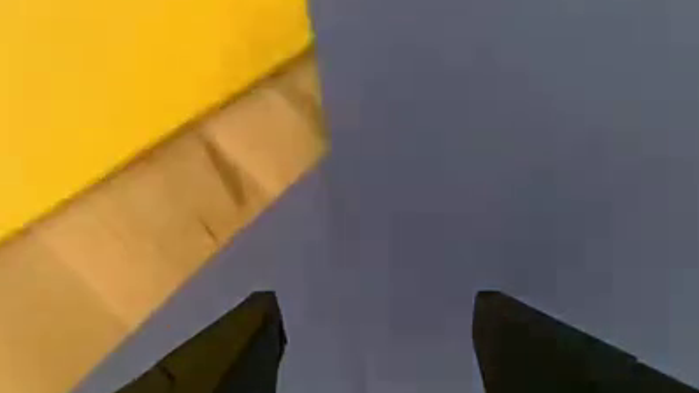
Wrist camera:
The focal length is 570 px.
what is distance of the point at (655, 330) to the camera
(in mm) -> 117 mm
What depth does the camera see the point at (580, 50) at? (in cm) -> 11.3 cm
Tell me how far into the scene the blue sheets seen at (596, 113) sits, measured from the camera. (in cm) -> 11.4 cm
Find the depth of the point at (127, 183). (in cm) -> 12.1 cm
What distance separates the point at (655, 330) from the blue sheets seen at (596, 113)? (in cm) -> 4.6 cm
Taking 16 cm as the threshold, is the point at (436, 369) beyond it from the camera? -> No
